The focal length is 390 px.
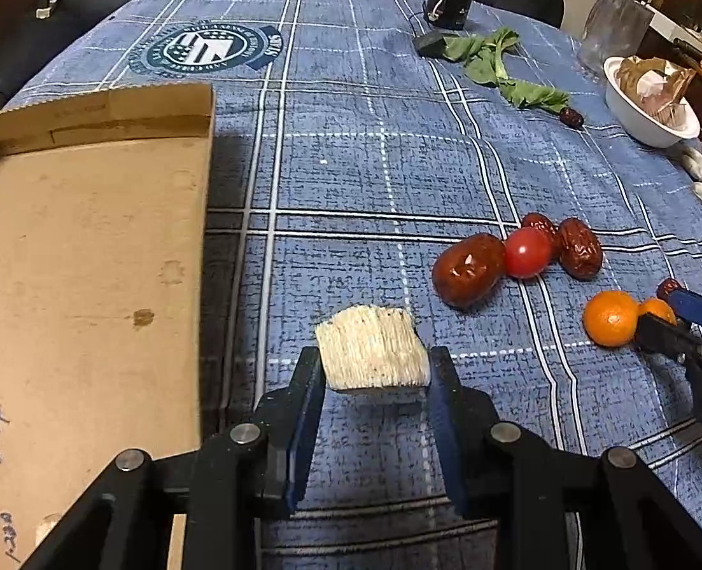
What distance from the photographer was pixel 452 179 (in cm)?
25.2

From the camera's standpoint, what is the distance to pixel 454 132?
275 millimetres

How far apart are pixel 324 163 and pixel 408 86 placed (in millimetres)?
141

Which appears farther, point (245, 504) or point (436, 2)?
point (436, 2)

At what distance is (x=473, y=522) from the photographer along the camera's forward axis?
14.0cm

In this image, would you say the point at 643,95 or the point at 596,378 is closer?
the point at 596,378

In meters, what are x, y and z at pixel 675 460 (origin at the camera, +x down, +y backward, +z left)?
(0.112, -0.156, -0.191)

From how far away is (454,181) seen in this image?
0.821 feet

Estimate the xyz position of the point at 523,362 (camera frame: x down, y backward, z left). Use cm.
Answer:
(4.1, -18.6, -8.8)

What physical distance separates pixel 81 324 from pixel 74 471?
70 mm

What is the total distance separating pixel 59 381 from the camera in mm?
138

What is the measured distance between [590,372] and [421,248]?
12.2 cm

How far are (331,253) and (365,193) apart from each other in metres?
0.050

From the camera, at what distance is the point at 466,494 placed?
6.7cm

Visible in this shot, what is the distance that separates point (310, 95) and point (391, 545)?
0.299 m

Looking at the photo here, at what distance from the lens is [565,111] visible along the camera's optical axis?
0.323 metres

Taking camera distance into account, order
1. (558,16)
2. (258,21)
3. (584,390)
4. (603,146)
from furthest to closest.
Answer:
(558,16)
(258,21)
(603,146)
(584,390)

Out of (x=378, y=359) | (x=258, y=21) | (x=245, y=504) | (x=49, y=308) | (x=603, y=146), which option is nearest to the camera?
(x=245, y=504)

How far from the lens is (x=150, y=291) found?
173 mm

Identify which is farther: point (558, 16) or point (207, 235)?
point (558, 16)

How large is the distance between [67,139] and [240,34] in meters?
0.218

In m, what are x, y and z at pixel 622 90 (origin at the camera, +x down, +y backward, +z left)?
(-0.224, -0.333, -0.317)

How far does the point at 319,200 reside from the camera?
22.4 cm
